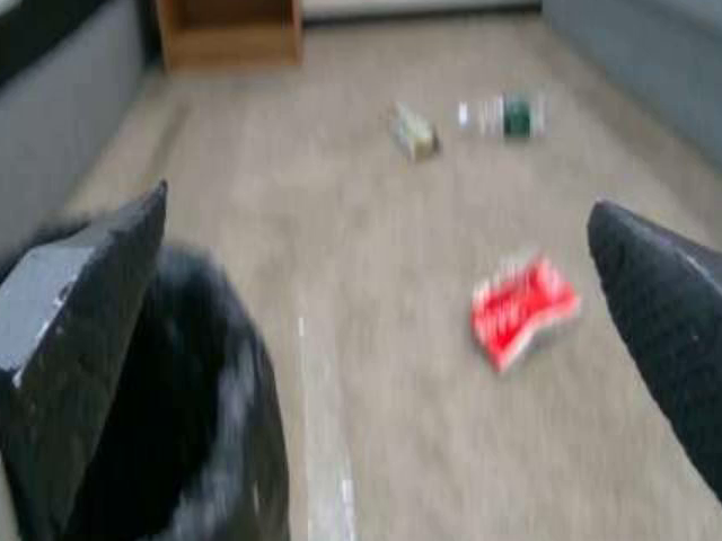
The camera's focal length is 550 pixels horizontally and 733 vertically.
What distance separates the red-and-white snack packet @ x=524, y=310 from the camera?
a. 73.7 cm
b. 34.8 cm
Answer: a
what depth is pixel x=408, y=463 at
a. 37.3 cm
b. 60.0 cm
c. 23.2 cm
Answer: b
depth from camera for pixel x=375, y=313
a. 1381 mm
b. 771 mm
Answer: b
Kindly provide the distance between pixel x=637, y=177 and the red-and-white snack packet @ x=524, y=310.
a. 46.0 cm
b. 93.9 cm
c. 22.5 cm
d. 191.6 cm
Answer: a
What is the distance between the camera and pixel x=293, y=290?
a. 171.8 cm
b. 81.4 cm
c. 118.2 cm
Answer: b
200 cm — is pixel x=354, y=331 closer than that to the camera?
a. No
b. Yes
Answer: b
